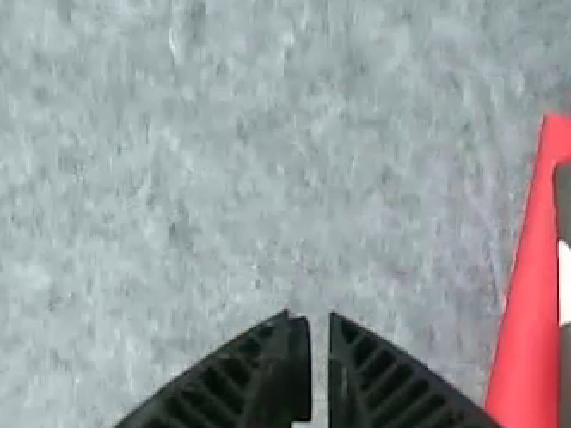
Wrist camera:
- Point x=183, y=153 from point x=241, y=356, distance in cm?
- 13.5 cm
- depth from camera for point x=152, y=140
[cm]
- 25.0 cm
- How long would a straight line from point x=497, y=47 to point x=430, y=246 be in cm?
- 6.3 cm
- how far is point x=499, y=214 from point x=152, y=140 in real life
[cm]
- 11.0 cm
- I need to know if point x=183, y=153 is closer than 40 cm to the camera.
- Yep
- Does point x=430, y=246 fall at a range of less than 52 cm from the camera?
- Yep
